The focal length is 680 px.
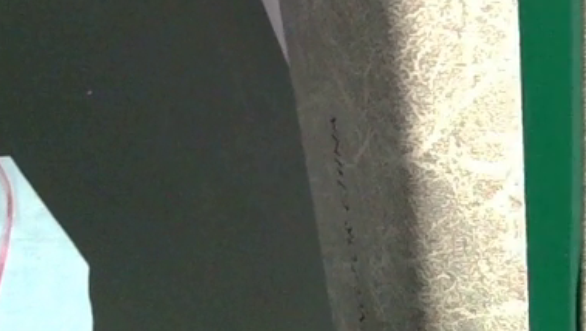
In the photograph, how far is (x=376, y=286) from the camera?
110mm

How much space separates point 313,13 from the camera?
0.322 feet

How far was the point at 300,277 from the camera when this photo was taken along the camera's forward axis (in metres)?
0.720

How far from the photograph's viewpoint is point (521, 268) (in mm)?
102

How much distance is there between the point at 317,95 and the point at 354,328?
0.045 meters

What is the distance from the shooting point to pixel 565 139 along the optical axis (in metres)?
0.098

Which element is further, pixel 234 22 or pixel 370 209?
pixel 234 22

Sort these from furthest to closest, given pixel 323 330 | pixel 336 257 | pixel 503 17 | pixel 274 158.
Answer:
pixel 274 158, pixel 323 330, pixel 336 257, pixel 503 17

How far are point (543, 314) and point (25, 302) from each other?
409 mm

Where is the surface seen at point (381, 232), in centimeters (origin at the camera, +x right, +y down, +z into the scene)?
(1.3, 1.0, 10.3)

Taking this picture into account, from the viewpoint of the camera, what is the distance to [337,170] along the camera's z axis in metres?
0.109

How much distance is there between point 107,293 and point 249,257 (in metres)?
0.185

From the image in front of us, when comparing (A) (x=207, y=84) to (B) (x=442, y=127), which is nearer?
(B) (x=442, y=127)

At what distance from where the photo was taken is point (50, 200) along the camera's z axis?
0.497m

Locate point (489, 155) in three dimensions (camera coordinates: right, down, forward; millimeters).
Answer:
(27, -2, 94)

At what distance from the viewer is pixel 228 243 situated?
64.6 cm

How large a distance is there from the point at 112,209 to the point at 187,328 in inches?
4.60

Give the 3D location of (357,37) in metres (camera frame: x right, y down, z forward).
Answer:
(0.009, -0.017, 0.090)

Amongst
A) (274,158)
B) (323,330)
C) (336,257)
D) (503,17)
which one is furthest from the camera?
(274,158)

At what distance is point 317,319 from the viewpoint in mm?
715

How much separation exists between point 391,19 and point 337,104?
2.0 centimetres

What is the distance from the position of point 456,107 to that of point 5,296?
41.8 centimetres

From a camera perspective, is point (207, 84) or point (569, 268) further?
point (207, 84)
